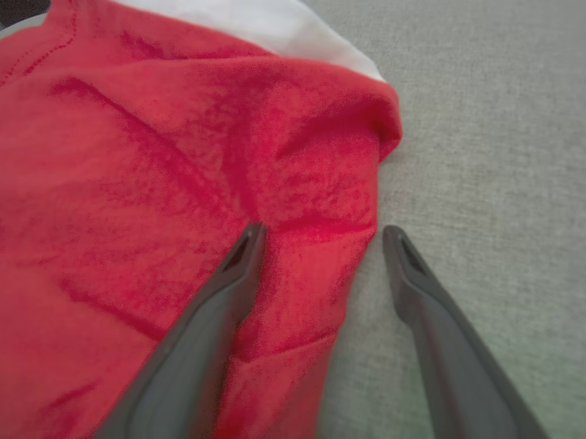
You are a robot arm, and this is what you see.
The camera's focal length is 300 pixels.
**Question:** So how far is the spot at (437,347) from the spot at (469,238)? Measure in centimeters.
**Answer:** About 4.9 centimeters apart.

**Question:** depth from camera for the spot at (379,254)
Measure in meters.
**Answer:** Depth: 0.103 meters.

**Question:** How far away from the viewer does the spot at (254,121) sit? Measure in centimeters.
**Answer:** About 11.5 centimeters from the camera.

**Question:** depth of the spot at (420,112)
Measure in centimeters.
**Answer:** The camera is 13.5 centimeters from the spot at (420,112).

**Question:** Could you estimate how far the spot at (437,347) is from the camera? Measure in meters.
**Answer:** 0.063 meters from the camera.

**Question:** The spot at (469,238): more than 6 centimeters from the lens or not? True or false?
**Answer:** True

